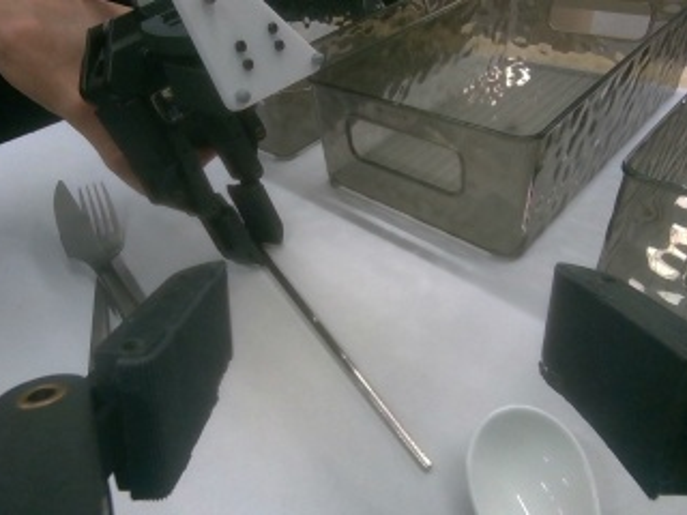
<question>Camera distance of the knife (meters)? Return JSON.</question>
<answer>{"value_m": 0.32}</answer>
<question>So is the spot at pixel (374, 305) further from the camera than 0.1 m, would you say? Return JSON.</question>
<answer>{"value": true}</answer>
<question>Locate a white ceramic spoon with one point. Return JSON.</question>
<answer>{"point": [531, 468]}</answer>
